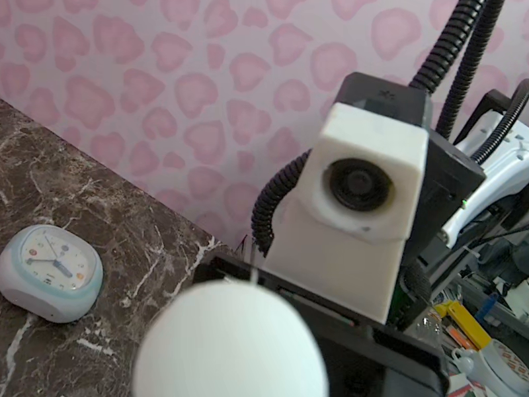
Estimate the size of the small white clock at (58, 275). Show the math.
Real span: about 10.1 cm
Edges: (4, 249), (97, 294)
Span in the image = sqrt((97 - 4)^2 + (294 - 249)^2) = 103 px
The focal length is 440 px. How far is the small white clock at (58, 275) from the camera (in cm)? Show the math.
Depth = focal length * real span / span in the image = 440 * 10.1 / 103 = 43.1 cm
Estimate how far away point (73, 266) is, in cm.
46.4
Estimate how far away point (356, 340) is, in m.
0.159
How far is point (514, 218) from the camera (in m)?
0.387
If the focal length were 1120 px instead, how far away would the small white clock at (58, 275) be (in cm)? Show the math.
Depth = focal length * real span / span in the image = 1120 * 10.1 / 103 = 109.8 cm
